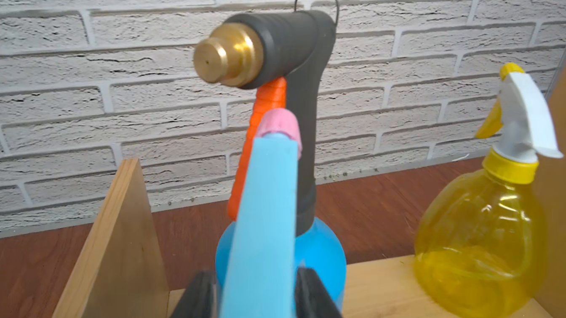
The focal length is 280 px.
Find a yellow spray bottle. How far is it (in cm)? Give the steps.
Location: (480, 245)
Opposite edges: (450, 310), (551, 119)
Size in pixels = √((551 - 450)² + (310 - 119)²) = 216 px
True size ≈ 17.2 cm
Distance from the camera = focal length · true size / size in pixels = 280 · 17.2 / 216 = 22.3 cm
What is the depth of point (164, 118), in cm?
45.6
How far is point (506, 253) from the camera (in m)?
0.221
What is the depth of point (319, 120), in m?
0.524
